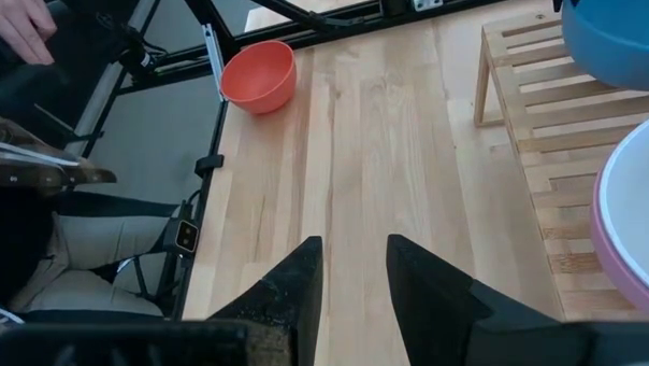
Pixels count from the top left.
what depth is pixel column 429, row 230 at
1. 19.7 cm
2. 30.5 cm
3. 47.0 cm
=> 3
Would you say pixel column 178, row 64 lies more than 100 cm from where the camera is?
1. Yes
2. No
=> 2
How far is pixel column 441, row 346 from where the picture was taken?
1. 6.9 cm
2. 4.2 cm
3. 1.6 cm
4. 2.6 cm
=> 1
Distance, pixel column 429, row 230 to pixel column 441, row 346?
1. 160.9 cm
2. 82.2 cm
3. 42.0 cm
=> 3
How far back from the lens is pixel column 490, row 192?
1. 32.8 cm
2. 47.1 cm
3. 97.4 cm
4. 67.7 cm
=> 2
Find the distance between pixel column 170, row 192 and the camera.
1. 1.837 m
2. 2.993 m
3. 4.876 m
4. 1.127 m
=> 1
